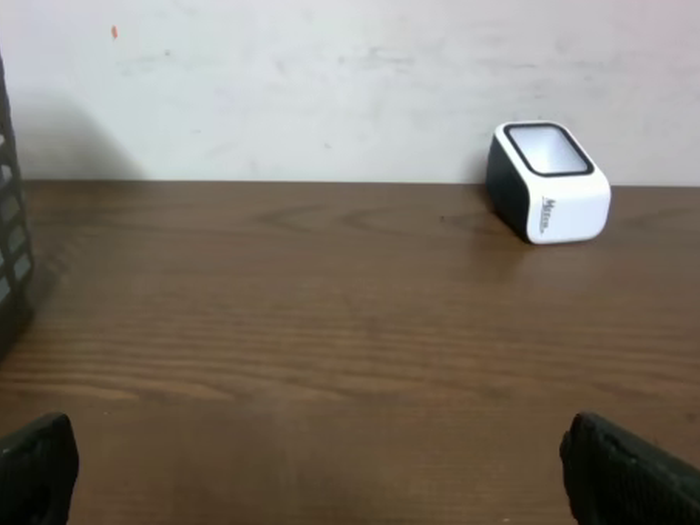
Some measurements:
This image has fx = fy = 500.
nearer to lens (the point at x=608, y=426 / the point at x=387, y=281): The point at x=608, y=426
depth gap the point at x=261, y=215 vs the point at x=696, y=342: 14 centimeters
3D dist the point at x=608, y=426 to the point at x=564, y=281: 40 centimeters
